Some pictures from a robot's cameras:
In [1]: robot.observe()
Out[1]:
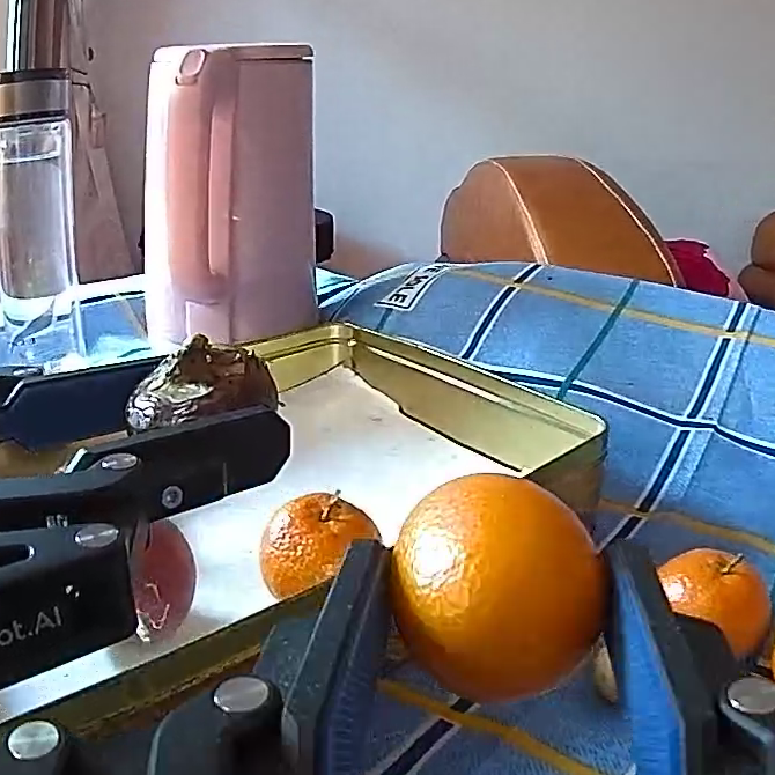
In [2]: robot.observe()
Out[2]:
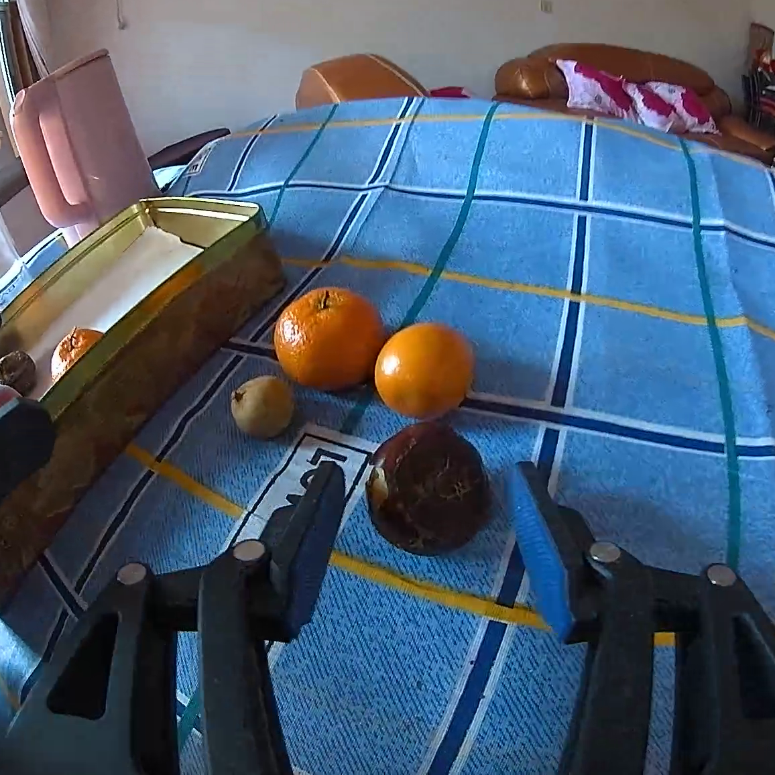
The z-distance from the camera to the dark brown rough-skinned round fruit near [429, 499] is 10.9 cm.
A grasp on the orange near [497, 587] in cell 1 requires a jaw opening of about 3.4 cm.
